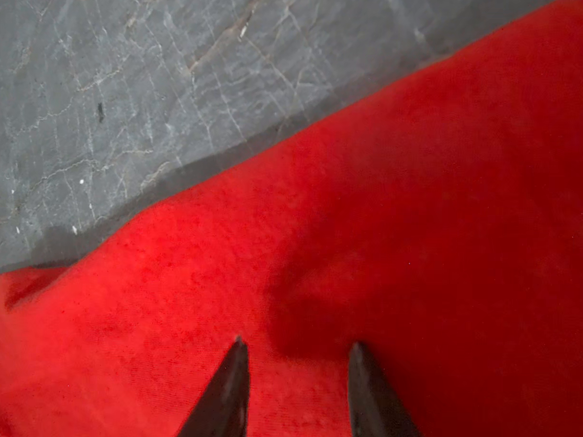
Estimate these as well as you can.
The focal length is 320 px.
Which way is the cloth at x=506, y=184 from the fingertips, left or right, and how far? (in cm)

4.8 centimetres right

